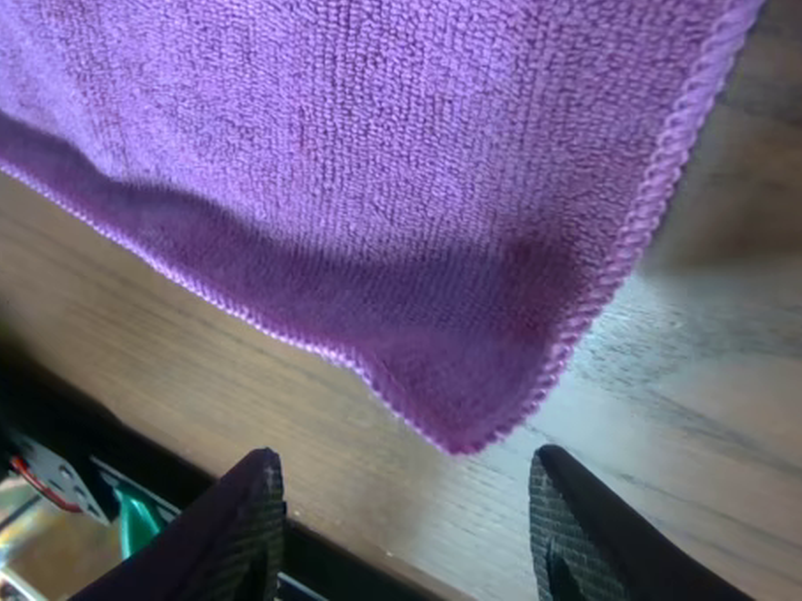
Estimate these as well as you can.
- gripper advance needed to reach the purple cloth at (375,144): 42 mm
